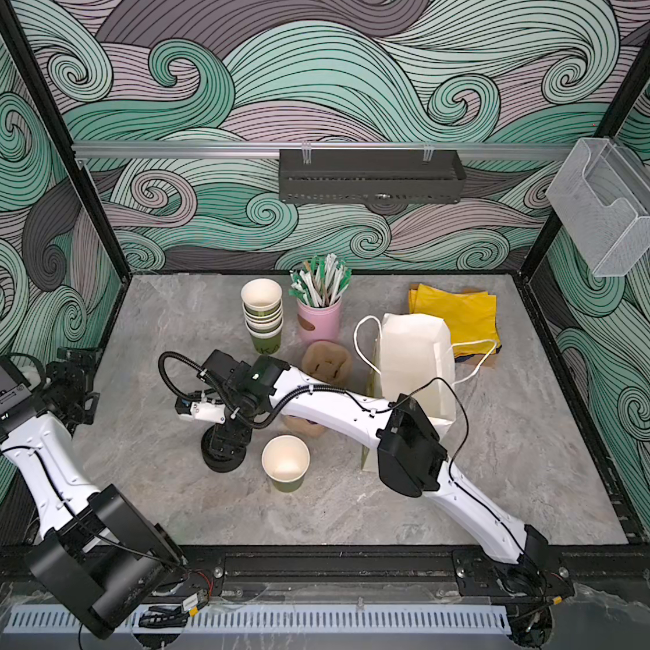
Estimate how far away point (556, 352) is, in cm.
112.0
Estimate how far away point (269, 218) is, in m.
1.143
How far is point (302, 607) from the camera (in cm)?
72.5
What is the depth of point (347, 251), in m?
1.226
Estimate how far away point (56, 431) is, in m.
0.511
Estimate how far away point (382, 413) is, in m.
0.580
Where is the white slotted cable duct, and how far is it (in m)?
(262, 619), 0.712 m
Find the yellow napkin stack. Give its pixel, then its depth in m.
(472, 319), 1.077 m
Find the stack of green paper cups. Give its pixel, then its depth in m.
(262, 299), 0.965 m
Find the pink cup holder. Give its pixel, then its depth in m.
(315, 323), 0.994 m
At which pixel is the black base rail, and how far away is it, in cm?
(432, 572), 76.0 cm
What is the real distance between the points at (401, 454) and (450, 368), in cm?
24.1
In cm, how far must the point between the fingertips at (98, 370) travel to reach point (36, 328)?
20.4
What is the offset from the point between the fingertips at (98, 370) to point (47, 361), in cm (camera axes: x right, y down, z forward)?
-17.0, -0.3, 12.1
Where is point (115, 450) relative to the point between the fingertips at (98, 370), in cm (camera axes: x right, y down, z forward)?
-1.4, 18.4, 10.3
